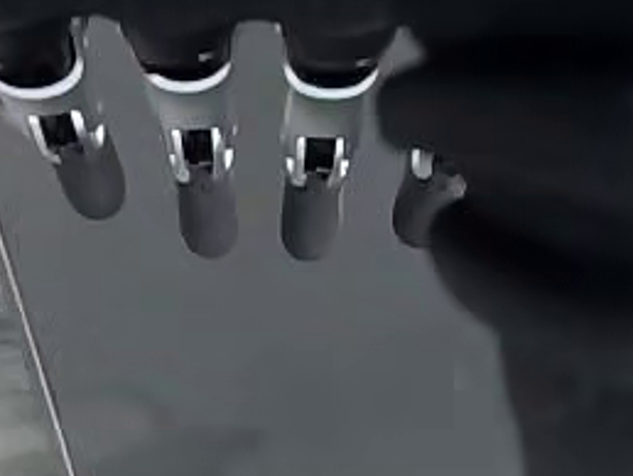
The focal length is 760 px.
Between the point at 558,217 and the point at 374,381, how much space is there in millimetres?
255

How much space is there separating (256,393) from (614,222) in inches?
12.04

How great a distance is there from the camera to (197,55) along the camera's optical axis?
117 mm

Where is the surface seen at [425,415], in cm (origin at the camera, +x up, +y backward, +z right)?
(-7.0, -29.5, 4.3)

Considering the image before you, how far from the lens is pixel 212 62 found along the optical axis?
0.158 m

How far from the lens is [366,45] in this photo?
0.113 metres

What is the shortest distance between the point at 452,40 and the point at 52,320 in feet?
1.419

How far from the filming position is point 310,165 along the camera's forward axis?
20.6 centimetres

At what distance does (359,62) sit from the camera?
0.410ft

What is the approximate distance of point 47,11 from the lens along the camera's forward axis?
81 millimetres

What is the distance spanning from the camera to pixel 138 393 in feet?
1.324

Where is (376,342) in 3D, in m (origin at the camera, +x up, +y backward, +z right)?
(-0.043, -0.309, 0.025)

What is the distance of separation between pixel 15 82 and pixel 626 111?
0.300 ft

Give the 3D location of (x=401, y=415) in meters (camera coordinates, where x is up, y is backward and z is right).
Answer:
(-0.072, -0.302, 0.034)

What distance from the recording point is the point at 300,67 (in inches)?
5.72

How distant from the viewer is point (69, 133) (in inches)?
5.42
